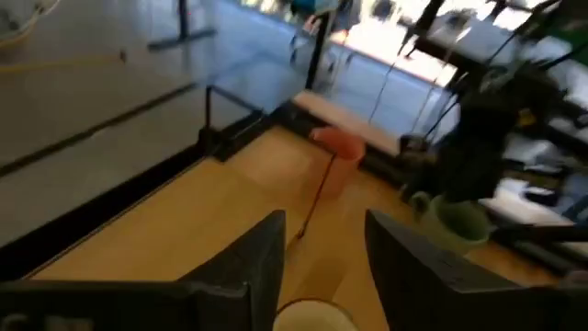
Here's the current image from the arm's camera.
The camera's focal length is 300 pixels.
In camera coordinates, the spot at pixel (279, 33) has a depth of 320.6 centimetres.
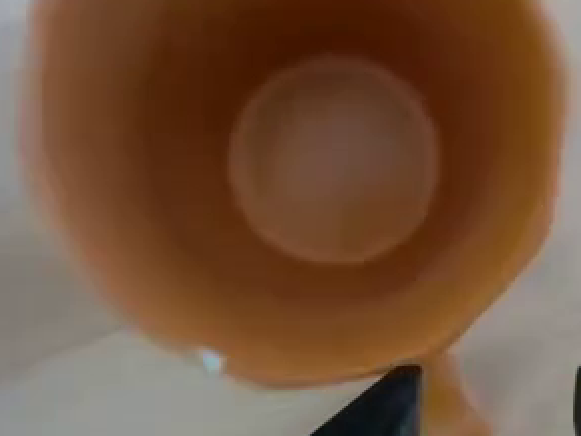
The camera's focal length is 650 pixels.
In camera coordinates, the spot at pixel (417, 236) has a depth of 19.1 centimetres.
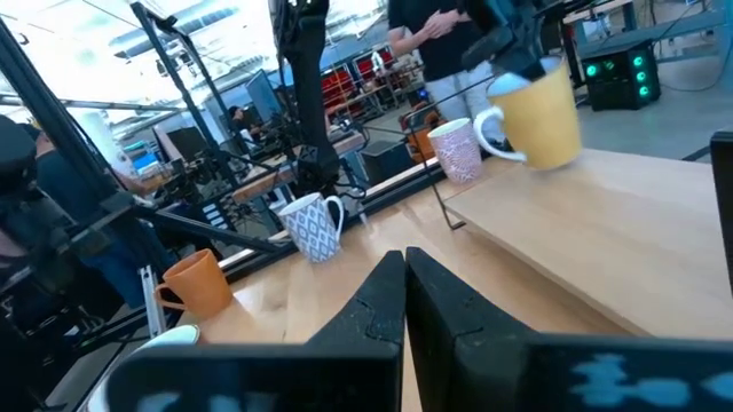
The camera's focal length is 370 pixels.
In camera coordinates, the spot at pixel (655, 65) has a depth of 316.1 centimetres.
